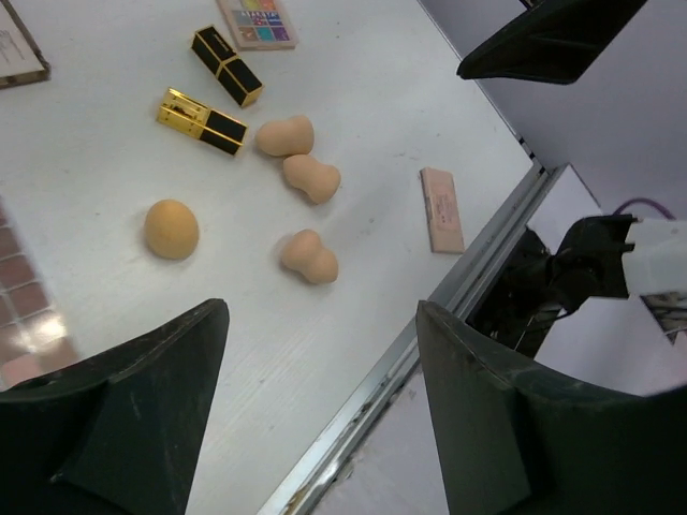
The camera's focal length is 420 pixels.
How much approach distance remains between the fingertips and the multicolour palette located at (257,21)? About 39.3 cm.
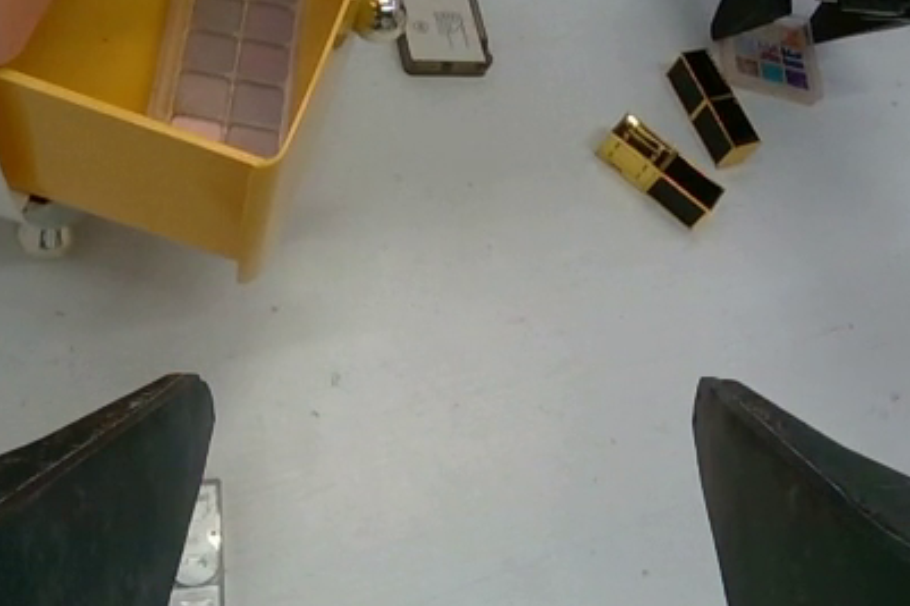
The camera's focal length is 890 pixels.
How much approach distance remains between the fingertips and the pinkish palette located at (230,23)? About 22.7 cm.
